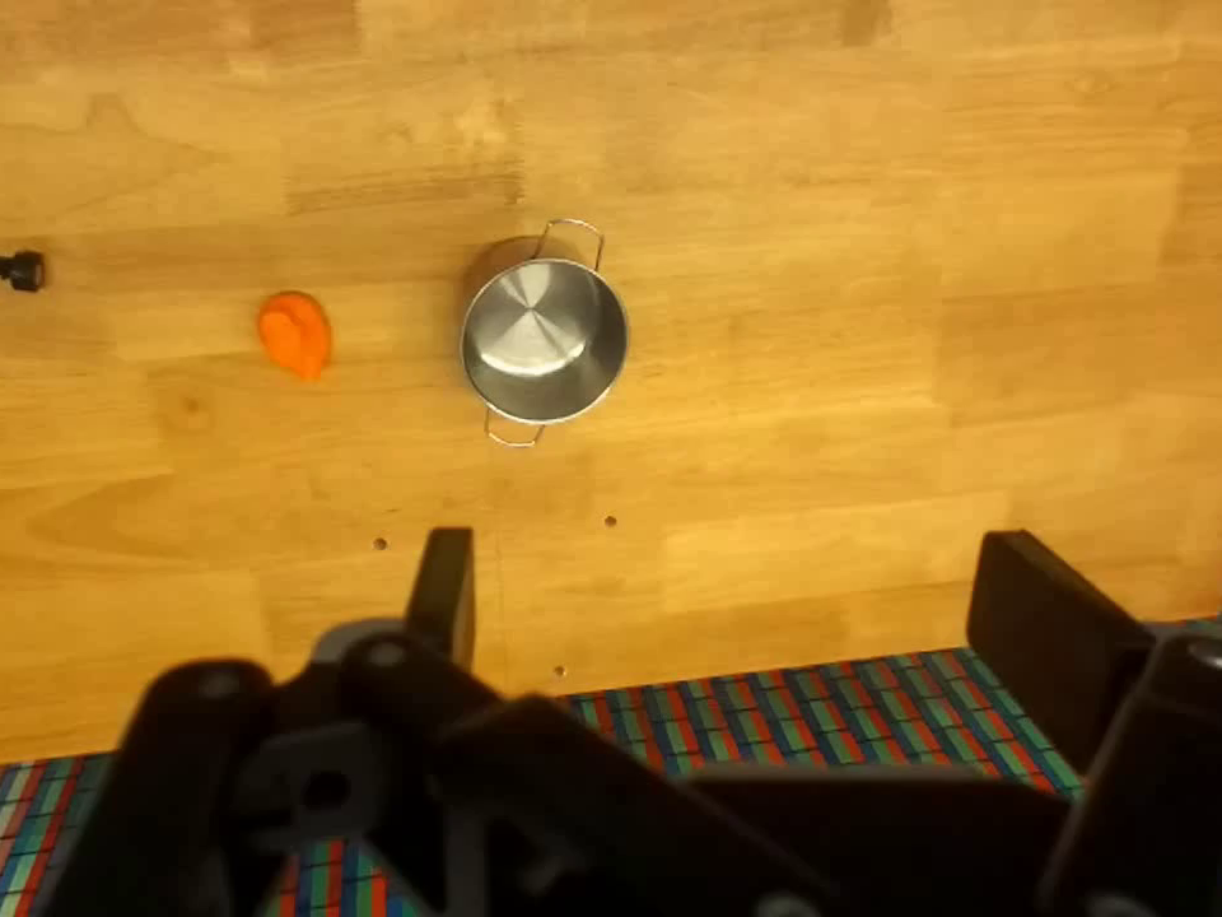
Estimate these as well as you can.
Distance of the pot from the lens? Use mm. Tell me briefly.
Somewhere near 581 mm.
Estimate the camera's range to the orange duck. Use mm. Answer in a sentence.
It's about 522 mm away.
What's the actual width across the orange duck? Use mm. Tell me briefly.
Somewhere near 41 mm.
